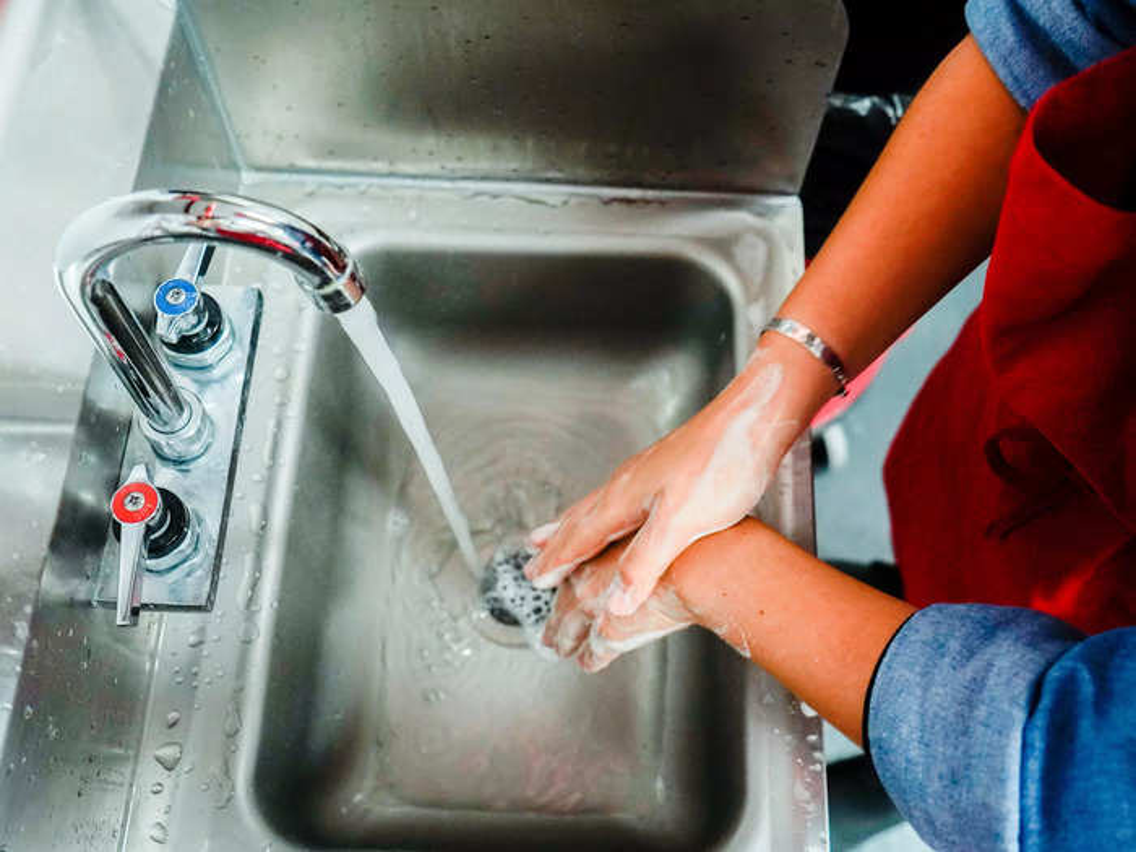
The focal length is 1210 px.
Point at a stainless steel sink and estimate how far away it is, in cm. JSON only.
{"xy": [409, 598], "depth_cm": 76.8}
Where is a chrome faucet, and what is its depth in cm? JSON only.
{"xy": [182, 375], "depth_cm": 58.5}
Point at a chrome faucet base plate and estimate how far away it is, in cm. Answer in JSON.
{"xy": [200, 471], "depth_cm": 57.7}
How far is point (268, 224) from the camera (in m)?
0.458
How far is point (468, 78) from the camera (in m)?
0.701
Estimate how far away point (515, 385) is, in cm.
83.2
